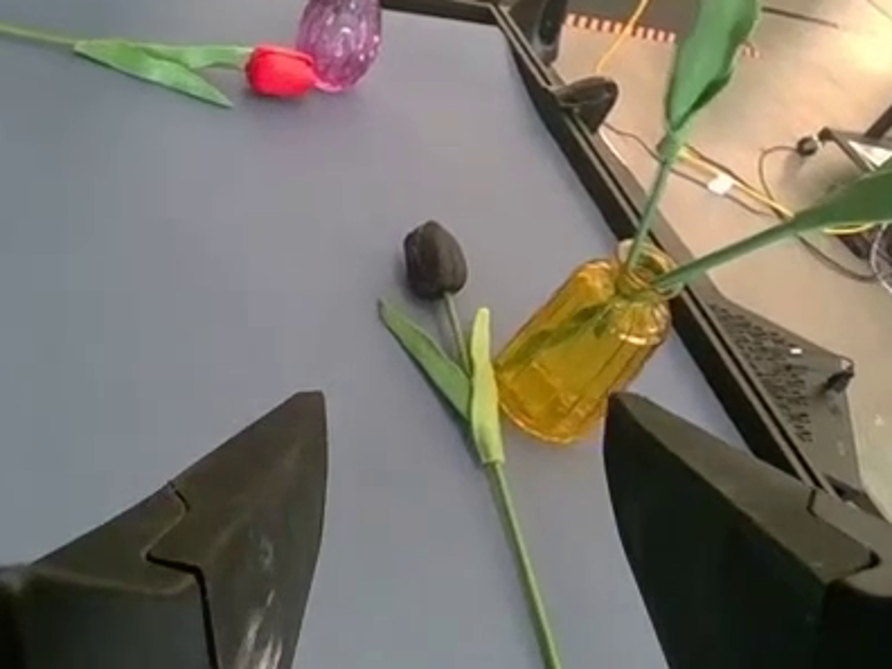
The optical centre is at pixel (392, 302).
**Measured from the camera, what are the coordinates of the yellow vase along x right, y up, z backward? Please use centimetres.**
(8.8, -2.5, -36.4)

